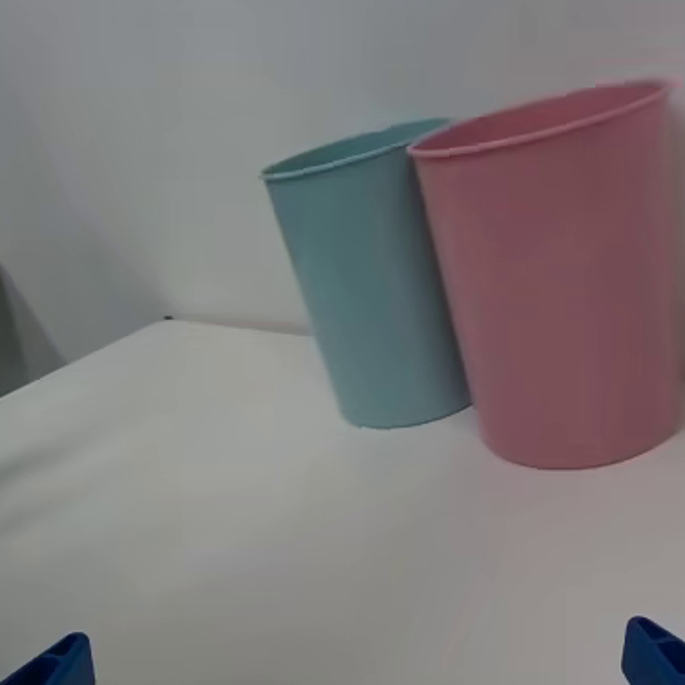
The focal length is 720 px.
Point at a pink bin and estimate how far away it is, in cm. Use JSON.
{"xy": [559, 276], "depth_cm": 42.9}
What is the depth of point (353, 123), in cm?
68.3
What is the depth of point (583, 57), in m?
0.500
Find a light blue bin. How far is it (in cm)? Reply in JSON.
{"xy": [369, 276], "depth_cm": 54.9}
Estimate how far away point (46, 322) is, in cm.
163.4
